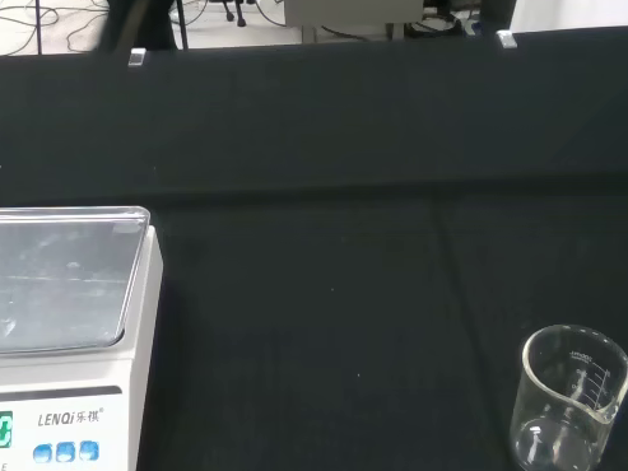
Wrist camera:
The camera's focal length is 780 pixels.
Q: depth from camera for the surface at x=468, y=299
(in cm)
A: approx. 69.3cm
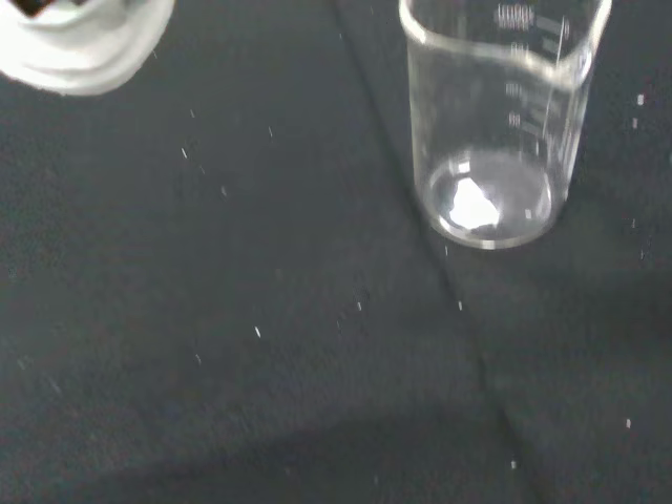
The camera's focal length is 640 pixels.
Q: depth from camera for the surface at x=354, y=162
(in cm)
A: approx. 31.5cm
